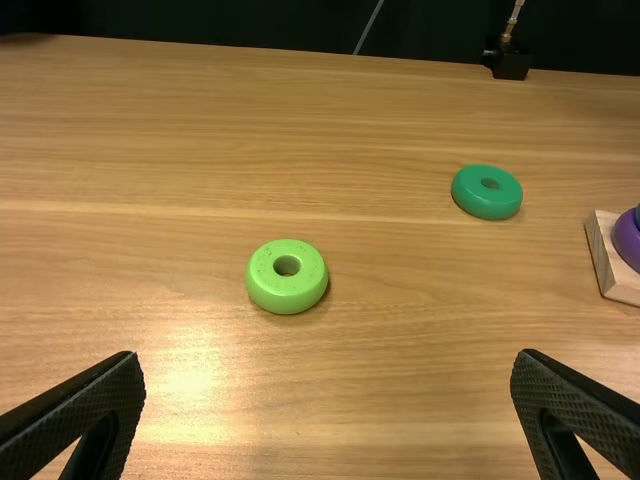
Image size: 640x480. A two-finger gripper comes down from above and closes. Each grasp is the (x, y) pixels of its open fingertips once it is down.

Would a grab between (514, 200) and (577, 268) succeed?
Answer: No

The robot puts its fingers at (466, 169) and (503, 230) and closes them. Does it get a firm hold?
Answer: Yes

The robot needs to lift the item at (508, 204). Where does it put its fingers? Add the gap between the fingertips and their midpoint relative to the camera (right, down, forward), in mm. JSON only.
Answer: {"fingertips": [[439, 180], [529, 215]], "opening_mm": 79, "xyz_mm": [137, -35, 335]}

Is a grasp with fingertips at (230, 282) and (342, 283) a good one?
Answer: Yes

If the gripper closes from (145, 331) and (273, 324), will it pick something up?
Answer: No

